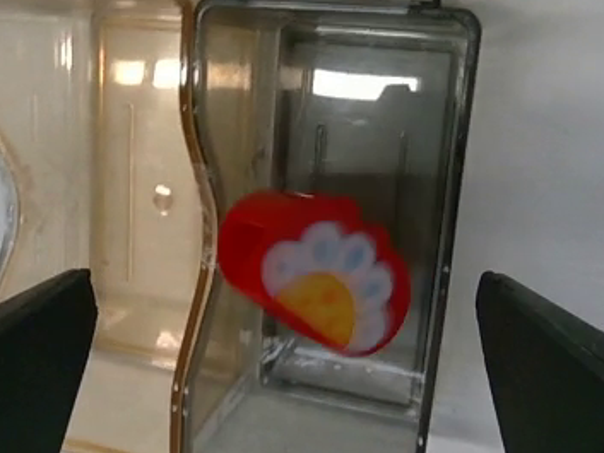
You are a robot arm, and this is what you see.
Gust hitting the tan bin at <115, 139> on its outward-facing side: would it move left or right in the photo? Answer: right
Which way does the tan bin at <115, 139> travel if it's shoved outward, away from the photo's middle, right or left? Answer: left
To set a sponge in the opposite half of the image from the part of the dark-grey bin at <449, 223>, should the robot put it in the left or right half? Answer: left
